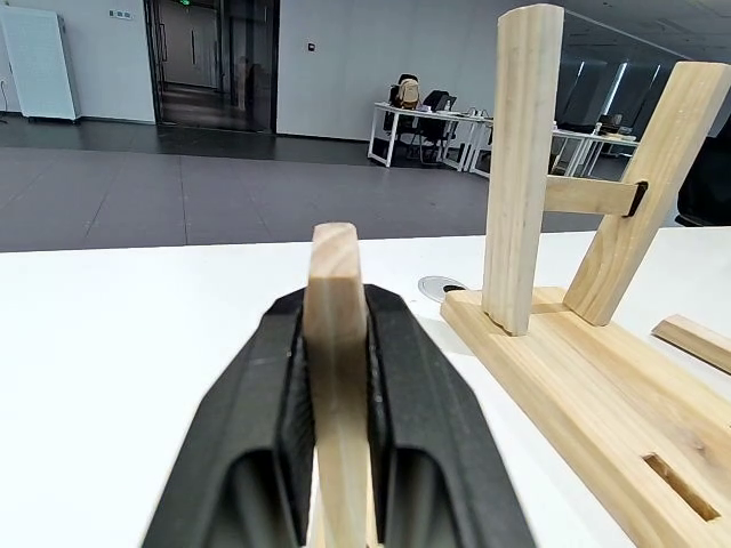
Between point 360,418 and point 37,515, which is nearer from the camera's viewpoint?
point 360,418

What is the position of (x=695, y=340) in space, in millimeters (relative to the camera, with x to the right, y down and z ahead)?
(329, 54, 339)

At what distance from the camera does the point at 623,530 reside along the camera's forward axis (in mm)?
181

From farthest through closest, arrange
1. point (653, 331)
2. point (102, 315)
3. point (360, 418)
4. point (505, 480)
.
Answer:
point (653, 331)
point (102, 315)
point (360, 418)
point (505, 480)

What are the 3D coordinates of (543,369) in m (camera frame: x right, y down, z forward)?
(0.134, 0.061, 0.255)

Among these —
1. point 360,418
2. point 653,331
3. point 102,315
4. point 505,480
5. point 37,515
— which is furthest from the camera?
point 653,331

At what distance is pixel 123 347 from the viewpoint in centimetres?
25.1

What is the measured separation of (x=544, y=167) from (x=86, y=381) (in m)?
0.325

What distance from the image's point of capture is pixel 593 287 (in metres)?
0.323

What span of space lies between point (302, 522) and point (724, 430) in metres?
0.304

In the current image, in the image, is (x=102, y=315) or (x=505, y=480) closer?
(x=505, y=480)

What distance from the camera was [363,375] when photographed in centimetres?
7.5

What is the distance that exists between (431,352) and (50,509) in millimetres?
198

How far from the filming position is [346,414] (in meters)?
0.079

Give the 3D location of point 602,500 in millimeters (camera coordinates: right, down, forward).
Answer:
(135, 119, 192)

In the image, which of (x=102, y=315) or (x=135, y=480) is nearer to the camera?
(x=135, y=480)

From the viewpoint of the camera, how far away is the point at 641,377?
265 millimetres

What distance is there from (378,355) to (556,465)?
21.1 cm

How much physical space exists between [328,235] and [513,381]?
0.220 metres

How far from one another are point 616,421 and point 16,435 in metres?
0.349

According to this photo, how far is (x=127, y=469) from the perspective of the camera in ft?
0.578

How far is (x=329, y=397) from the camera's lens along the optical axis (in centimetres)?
7.7

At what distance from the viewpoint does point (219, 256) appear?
1.264 feet
